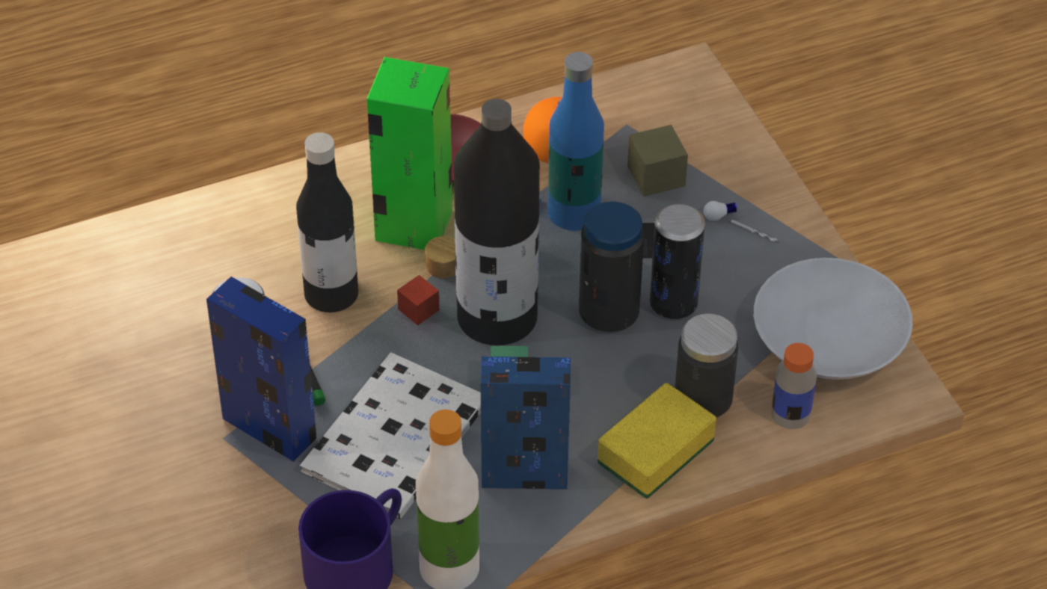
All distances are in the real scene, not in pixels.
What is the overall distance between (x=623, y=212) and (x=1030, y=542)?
0.977m

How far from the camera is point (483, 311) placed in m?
2.605

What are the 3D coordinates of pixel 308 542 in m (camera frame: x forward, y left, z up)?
(2.433, 0.214, -0.246)

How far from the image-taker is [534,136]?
9.134 ft

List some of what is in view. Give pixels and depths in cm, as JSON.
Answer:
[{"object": "bowl", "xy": [834, 315], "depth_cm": 266.9}]

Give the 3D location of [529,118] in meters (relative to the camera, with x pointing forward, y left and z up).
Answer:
(2.795, -0.006, 0.201)

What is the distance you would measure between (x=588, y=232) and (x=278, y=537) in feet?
1.478

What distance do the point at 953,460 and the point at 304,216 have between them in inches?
45.82

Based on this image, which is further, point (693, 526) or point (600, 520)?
point (693, 526)

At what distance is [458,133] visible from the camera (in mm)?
2845

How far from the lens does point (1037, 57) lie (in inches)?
152.93

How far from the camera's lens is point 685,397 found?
2.546 meters

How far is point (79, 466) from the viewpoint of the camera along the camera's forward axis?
8.307ft

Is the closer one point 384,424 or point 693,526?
point 384,424

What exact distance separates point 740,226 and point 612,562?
2.131 ft

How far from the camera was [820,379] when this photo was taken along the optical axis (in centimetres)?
261.5

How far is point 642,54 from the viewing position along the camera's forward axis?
3.884 meters

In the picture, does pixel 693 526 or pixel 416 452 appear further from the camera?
pixel 693 526
